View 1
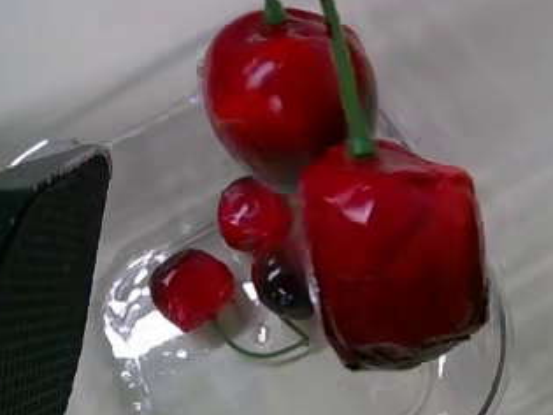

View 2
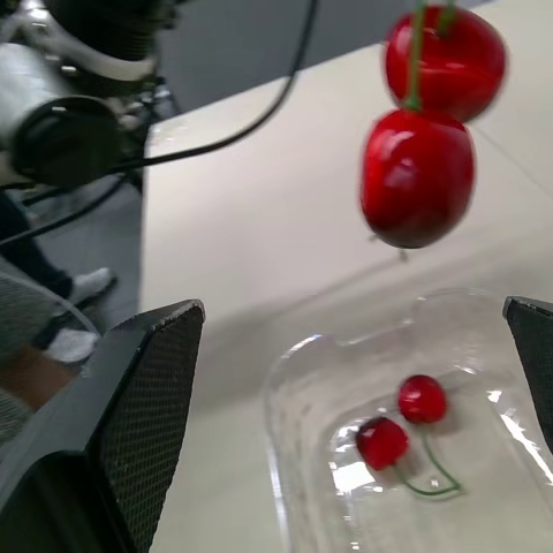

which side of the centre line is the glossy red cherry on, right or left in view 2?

right

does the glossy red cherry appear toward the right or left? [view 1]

left

